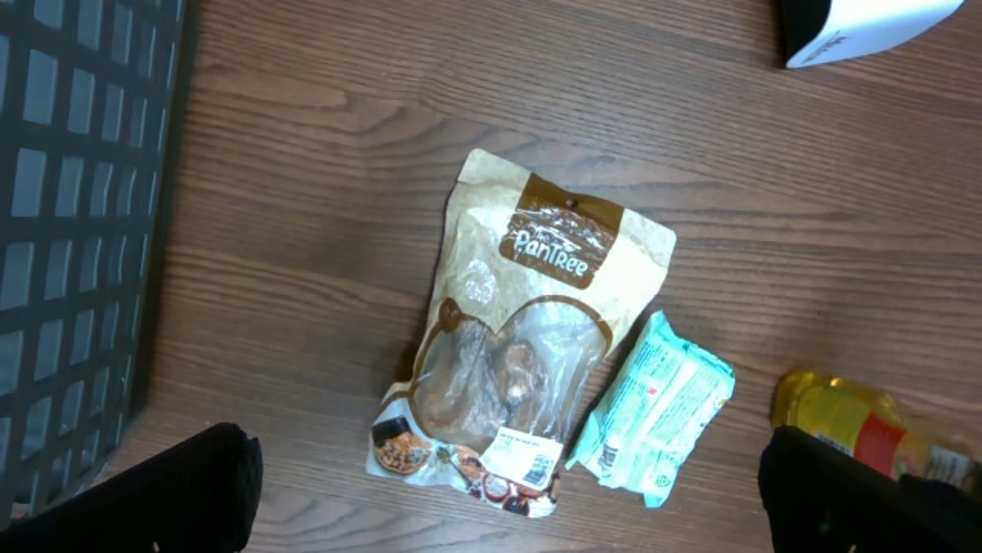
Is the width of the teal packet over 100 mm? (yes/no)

no

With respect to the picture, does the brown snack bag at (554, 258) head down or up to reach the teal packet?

down

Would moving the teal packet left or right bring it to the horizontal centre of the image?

left

